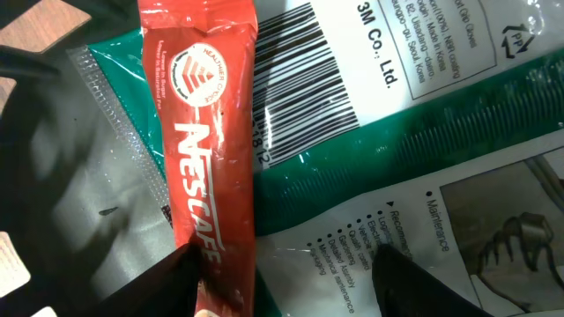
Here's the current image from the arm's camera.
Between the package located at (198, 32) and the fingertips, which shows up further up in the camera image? In the camera image, the package located at (198, 32) appears further up.
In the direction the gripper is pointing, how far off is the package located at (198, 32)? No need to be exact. Approximately 1 centimetre.
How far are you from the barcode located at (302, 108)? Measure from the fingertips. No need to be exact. Approximately 5 centimetres.
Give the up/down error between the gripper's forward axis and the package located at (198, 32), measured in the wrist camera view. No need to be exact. Up: 7 centimetres.
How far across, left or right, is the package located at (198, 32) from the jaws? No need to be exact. Left: 2 centimetres.
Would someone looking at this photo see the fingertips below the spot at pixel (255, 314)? No.
